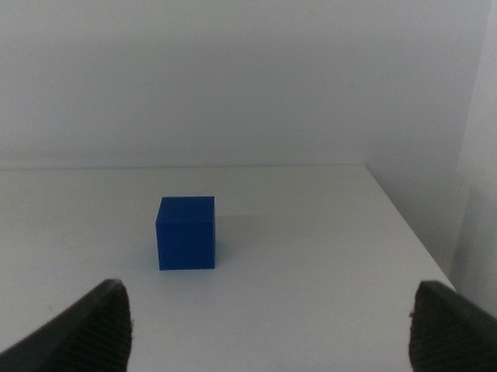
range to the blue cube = 0.408 metres
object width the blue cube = 0.050 metres
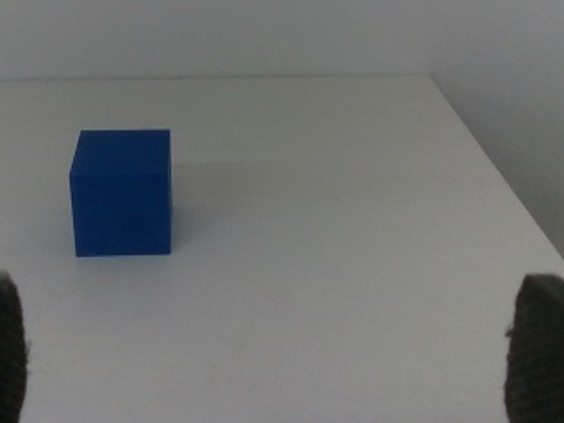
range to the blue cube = 0.407 metres
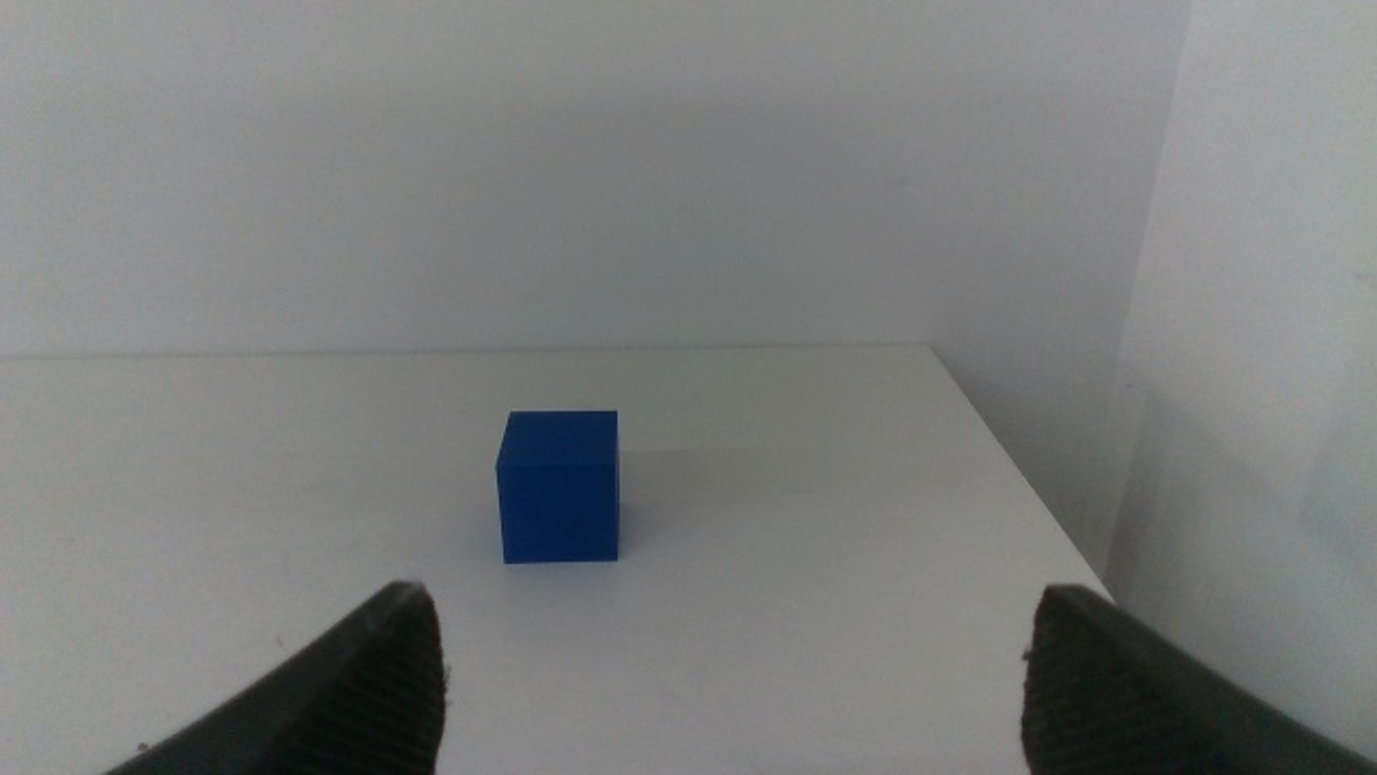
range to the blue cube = 0.407 metres
